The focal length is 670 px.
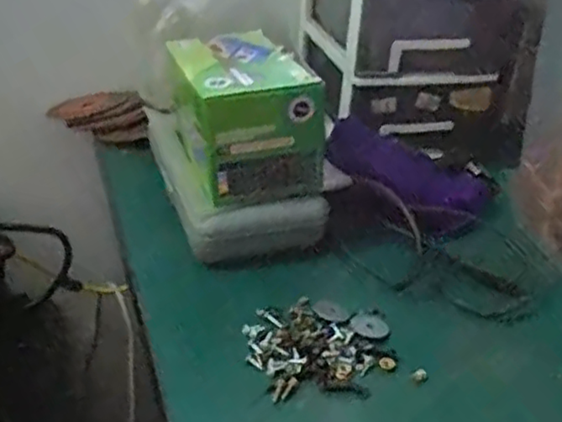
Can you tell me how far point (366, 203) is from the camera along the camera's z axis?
0.605 metres

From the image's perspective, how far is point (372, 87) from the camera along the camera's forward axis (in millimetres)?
735

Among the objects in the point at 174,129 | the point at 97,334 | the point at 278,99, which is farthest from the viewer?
the point at 97,334

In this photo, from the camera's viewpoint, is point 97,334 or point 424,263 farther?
point 97,334

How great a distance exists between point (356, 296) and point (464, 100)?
322mm

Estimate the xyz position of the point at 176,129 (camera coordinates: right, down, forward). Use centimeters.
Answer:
(-10.8, -8.4, 69.8)

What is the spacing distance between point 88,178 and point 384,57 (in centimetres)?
50.5

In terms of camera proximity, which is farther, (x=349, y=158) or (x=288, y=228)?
(x=349, y=158)

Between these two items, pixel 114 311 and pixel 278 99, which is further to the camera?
pixel 114 311

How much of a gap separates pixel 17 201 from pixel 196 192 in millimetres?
580

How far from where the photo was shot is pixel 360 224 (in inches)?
23.63

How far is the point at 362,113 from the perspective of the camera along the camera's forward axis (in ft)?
2.438

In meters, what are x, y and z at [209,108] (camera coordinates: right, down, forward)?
(-0.057, -0.082, 0.535)

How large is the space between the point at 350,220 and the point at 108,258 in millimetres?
697

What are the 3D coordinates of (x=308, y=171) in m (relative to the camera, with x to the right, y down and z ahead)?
(0.024, -0.035, 0.584)

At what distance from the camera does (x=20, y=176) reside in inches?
39.04

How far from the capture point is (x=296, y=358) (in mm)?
486

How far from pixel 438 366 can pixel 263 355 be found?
128 millimetres

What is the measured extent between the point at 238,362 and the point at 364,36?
385 mm

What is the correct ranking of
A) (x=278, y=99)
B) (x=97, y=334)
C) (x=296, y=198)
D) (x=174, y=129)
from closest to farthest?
(x=278, y=99) → (x=296, y=198) → (x=174, y=129) → (x=97, y=334)

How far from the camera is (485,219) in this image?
25.09 inches

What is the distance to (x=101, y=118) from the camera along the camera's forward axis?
2.615 feet

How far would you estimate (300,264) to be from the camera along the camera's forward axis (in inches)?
22.75
